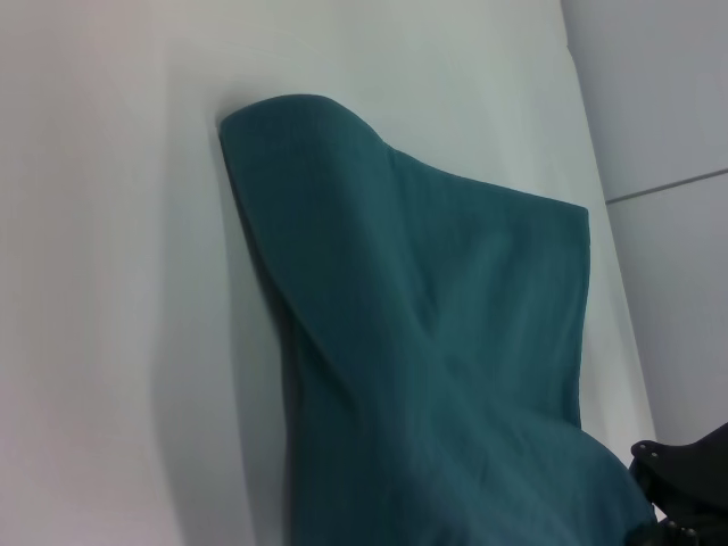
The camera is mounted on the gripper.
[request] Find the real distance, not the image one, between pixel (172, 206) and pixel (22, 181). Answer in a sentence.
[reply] The distance separating pixel (172, 206) and pixel (22, 181) is roughly 52 mm.
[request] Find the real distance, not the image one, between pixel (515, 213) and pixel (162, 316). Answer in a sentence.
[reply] The distance separating pixel (515, 213) and pixel (162, 316) is roughly 207 mm.
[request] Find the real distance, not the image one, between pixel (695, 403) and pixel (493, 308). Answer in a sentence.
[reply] The distance separating pixel (695, 403) and pixel (493, 308) is roughly 639 mm.
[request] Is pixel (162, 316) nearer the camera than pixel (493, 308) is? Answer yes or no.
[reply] yes
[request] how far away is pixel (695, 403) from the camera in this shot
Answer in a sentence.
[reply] From where the picture was taken, pixel (695, 403) is about 843 mm away.
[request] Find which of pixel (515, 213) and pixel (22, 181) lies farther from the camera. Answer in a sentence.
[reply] Of pixel (515, 213) and pixel (22, 181), the more remote from the camera is pixel (515, 213).
